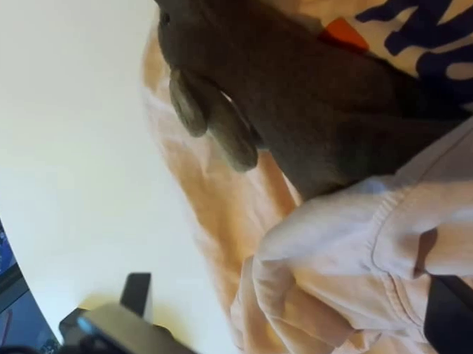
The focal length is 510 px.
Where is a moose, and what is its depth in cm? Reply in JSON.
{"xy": [289, 76], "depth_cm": 22.5}
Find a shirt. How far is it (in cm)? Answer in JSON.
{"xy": [227, 224], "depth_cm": 33.0}
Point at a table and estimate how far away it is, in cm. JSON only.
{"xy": [66, 160], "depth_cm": 40.2}
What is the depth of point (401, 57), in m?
0.216
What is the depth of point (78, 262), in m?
0.476
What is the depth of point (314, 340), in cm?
26.5
